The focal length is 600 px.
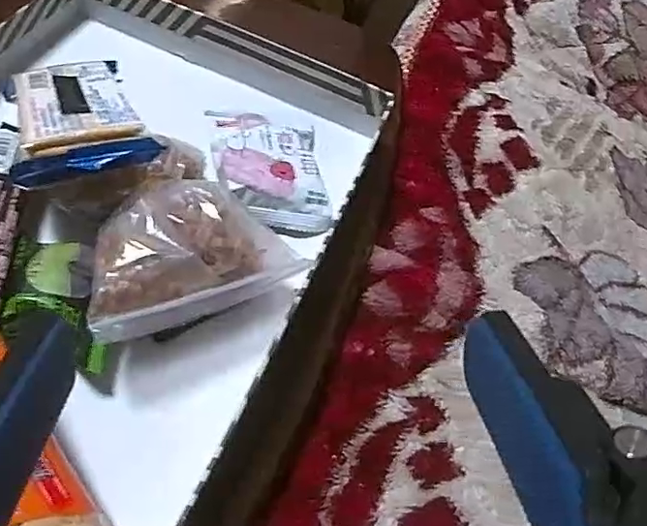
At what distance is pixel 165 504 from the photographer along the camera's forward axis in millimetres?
221

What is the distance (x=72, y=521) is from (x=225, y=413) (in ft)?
0.271

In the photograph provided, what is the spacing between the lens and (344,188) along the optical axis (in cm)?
32.7

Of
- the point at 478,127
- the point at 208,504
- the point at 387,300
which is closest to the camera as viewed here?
the point at 208,504

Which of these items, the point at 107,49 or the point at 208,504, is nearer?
the point at 208,504

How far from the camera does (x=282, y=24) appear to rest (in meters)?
0.395

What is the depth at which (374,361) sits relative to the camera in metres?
0.302

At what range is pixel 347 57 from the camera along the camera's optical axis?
1.296ft

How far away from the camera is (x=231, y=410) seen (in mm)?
250

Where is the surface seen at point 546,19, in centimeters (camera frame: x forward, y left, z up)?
(49.0, -21.2, 21.6)

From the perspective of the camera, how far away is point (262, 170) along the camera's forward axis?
297 mm

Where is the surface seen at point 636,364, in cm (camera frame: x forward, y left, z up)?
(31.0, -18.2, -6.5)

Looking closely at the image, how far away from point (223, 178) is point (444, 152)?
16.5cm

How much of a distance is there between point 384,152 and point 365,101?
0.036 metres

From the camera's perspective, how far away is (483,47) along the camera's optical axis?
0.482 m

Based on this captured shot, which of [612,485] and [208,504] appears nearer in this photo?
[612,485]

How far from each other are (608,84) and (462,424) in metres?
0.382

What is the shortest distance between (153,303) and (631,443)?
18.5 cm

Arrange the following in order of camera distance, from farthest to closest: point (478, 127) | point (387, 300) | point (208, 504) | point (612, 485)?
point (478, 127)
point (387, 300)
point (208, 504)
point (612, 485)

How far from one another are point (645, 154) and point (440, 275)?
0.861 ft

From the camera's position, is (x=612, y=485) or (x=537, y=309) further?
(x=537, y=309)

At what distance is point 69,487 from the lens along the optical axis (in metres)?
0.189

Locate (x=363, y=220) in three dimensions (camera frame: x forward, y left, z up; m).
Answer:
(0.322, -0.022, 0.023)
